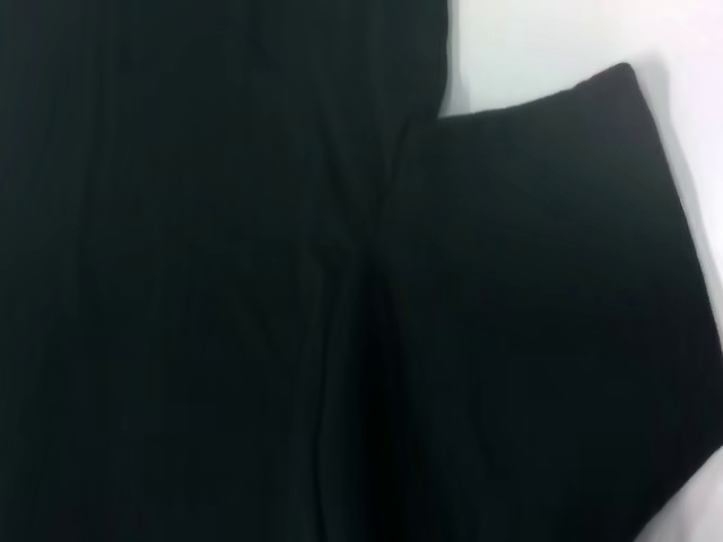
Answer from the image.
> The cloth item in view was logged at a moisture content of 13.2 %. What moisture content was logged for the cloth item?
13.2 %
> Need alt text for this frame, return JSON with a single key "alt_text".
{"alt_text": "Close-up of a dark garment laid on a white surface, with a sleeve-like section angled out to the right."}
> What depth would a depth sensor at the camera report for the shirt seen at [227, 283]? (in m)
0.320 m
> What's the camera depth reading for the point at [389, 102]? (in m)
0.303 m
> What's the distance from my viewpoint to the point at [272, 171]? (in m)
0.327 m
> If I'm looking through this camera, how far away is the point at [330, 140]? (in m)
0.313 m
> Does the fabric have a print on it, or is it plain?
Plain, with a few soft creases
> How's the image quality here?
It's soft and slightly blurry, with little detail visible in the darkest areas.
